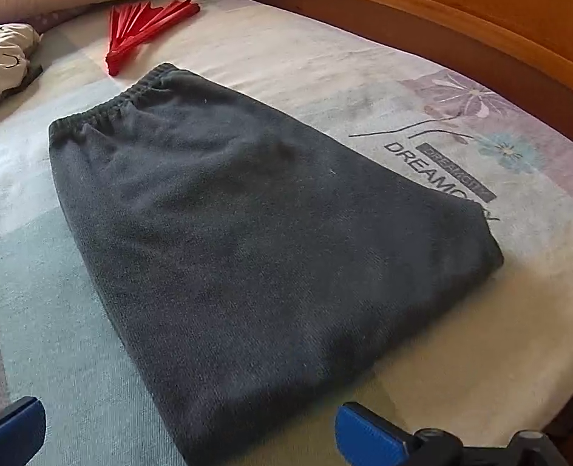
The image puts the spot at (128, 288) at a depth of twenty-three centimetres.
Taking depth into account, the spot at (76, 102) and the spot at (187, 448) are forty-three centimetres apart.
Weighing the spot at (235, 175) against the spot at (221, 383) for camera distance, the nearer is the spot at (221, 383).
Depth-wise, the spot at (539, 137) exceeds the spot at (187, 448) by twenty centimetres.
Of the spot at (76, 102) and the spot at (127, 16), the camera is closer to the spot at (76, 102).
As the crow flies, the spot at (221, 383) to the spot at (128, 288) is eight centimetres.
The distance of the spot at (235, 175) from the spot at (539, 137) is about twenty-nine centimetres.
